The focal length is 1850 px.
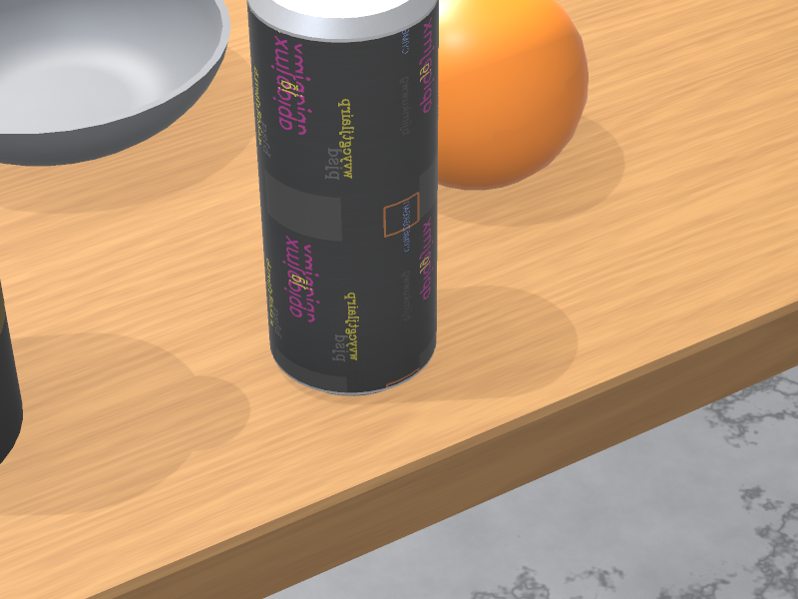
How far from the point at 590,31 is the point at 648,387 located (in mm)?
207

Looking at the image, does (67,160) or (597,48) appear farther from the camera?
(597,48)

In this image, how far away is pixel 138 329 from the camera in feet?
1.97

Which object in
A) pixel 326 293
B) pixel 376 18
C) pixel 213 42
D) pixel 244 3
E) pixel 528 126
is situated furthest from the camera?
pixel 244 3

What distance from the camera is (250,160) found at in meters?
0.68

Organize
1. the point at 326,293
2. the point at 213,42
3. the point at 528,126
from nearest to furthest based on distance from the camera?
the point at 326,293 < the point at 528,126 < the point at 213,42

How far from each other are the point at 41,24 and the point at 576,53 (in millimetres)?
226

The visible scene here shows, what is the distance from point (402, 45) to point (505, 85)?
0.390ft

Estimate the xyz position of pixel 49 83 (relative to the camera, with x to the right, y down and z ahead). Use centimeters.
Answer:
(-13.4, -8.3, 71.0)

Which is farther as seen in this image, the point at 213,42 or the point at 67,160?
the point at 213,42

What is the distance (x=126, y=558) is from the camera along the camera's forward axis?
52.2 centimetres

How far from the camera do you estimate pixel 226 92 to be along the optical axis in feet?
2.34

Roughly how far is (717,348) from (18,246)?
0.24 m

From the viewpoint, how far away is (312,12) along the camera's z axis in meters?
0.49

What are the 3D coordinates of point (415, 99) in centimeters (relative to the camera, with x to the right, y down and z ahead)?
(0.5, -5.5, 51.3)

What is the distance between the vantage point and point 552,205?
2.142ft

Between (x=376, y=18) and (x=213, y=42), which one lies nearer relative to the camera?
(x=376, y=18)

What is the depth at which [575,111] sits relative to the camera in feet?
2.08

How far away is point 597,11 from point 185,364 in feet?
0.87

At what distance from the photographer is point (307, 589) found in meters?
1.42

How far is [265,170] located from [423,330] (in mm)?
75

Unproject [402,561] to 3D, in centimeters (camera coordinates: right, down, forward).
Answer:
(0.3, 20.4, 144.5)

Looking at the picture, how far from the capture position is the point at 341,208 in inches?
20.66
